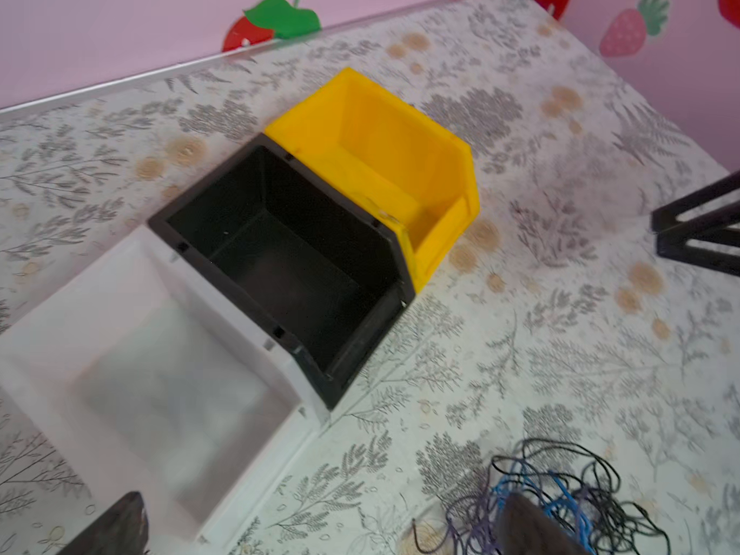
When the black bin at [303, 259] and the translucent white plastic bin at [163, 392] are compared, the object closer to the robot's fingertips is the translucent white plastic bin.
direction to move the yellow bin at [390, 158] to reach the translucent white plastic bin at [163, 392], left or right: left
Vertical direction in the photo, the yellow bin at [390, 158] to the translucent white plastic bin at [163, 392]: down.
